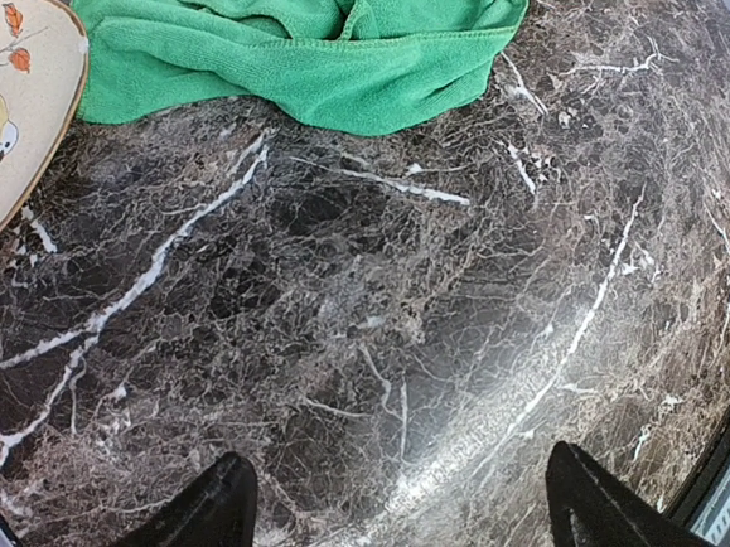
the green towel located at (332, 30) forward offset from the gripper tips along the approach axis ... 20.9cm.
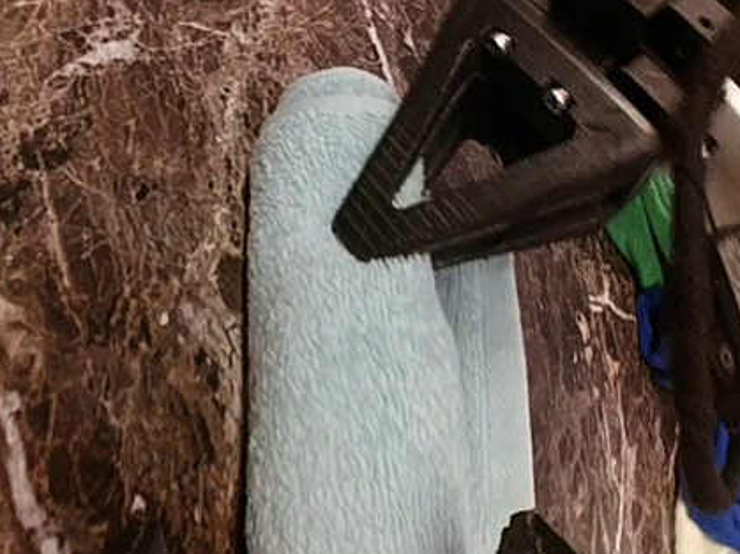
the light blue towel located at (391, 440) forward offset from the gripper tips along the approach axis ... 3.5cm.
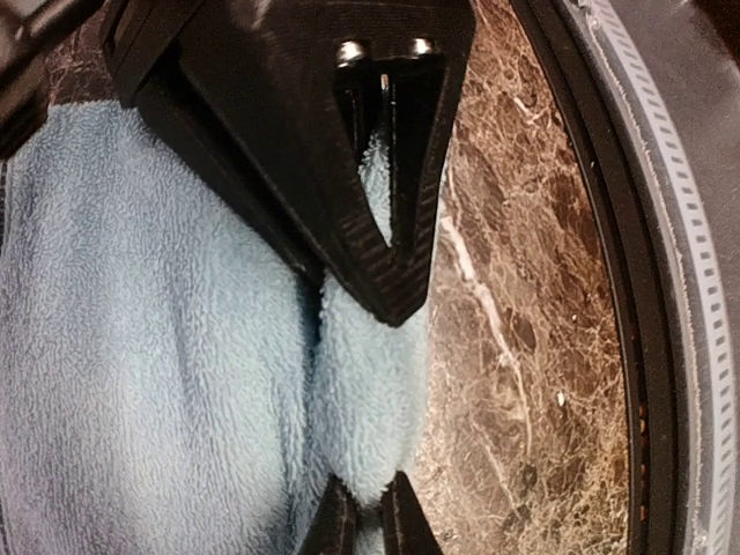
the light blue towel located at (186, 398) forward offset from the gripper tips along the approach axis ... 0.7cm.
